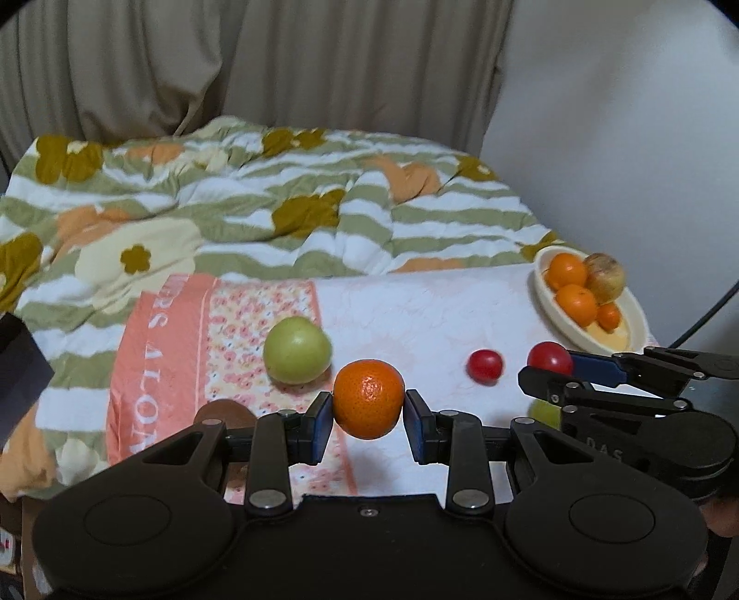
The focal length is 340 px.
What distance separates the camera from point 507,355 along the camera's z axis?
1.095 feet

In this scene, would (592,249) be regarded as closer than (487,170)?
Yes

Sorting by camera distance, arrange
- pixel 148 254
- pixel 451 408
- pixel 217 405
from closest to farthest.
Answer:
pixel 217 405
pixel 451 408
pixel 148 254

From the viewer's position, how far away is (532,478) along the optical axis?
0.228 feet

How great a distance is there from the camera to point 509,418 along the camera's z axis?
286 millimetres

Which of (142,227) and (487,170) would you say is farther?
(487,170)

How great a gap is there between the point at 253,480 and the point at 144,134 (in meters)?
1.361

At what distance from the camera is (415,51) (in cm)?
103.4

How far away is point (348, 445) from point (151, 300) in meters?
0.242

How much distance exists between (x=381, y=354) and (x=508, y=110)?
128.7 cm

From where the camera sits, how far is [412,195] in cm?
88.3

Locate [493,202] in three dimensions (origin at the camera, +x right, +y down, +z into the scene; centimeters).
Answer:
(36.5, -35.1, 92.7)

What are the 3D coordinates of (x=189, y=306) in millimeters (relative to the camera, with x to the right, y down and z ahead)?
(-174, -15, 302)

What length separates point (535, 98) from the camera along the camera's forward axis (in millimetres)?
948

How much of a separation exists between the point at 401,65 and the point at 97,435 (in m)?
1.480

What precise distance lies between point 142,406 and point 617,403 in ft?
1.019

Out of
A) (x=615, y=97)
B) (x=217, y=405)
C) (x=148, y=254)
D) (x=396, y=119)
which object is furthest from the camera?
(x=396, y=119)

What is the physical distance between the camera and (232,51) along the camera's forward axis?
85.5 cm

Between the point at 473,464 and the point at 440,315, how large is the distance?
11.24 inches

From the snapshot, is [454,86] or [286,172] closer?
[286,172]

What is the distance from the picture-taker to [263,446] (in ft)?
0.281

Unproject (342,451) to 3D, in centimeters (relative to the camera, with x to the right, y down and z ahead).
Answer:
(-2.0, 9.7, 24.6)

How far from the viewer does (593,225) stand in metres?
0.873
